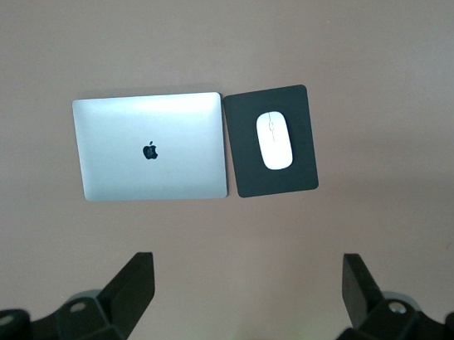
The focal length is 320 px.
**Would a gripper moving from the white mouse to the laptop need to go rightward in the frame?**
no

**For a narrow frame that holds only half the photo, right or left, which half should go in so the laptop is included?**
left

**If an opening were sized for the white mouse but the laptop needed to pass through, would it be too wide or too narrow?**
too narrow

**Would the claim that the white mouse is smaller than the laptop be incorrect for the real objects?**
no

